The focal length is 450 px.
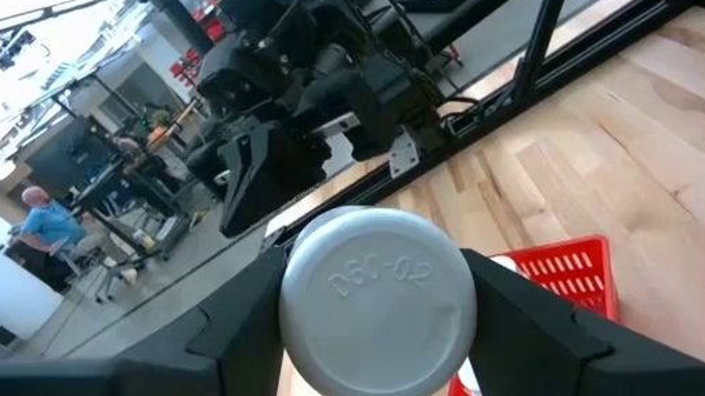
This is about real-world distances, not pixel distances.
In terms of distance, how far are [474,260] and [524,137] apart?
550 mm

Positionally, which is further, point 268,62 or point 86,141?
point 86,141

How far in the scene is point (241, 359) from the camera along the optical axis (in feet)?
0.21

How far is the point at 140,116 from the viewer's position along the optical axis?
168.50 inches

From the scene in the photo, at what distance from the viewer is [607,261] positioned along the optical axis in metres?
0.33

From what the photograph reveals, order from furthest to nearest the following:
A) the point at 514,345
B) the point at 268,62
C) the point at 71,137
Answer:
the point at 71,137 → the point at 268,62 → the point at 514,345

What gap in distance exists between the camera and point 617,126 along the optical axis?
50.8 centimetres

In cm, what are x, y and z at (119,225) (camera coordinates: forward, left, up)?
(375.6, 201.1, -23.9)

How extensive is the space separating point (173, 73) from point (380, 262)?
16.648 ft

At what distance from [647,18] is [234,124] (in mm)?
558

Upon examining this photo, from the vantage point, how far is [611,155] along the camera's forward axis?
0.48 meters

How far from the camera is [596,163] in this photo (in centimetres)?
49.0

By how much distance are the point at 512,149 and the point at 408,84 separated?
16.2cm

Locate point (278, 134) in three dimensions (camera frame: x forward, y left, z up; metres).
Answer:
(0.308, 0.052, 0.044)

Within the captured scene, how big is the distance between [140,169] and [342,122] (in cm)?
398.5

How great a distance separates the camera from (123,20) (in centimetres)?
437.5

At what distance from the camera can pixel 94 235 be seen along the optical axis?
3.78 meters

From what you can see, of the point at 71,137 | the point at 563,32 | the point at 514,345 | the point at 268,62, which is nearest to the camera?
the point at 514,345

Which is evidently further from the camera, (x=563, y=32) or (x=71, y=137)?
(x=71, y=137)

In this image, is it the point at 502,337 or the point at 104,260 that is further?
the point at 104,260

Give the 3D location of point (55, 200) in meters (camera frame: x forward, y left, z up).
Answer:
(3.627, 2.498, -0.024)

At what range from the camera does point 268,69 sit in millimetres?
317

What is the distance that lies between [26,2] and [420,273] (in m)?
4.35
